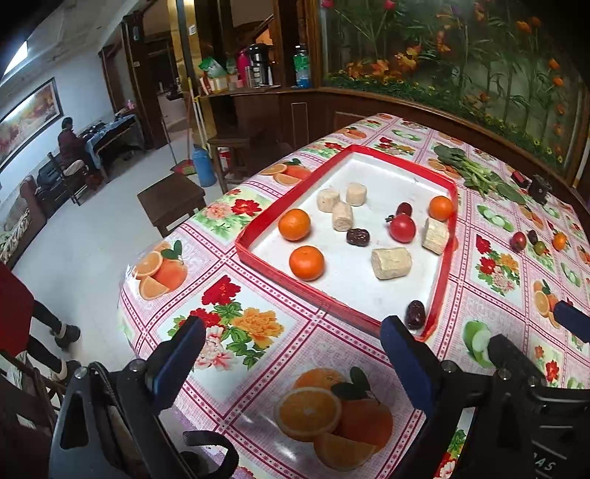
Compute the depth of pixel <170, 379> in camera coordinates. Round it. It's about 7 centimetres away.
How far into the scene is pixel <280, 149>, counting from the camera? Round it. It's roughly 116 centimetres from the lens.
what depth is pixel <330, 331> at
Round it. Estimated at 19 centimetres.
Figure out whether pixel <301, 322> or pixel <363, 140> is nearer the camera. Pixel <301, 322> is closer to the camera.
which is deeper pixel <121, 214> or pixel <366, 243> Pixel <121, 214> is deeper.
